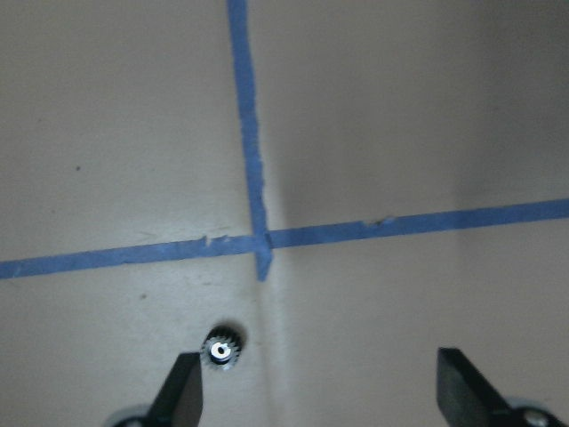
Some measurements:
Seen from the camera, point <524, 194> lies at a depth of 0.213 m.
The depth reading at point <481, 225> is 0.217 m.
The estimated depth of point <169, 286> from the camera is 0.232 m.
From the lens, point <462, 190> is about 0.214 m away.
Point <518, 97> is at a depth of 0.204 m.
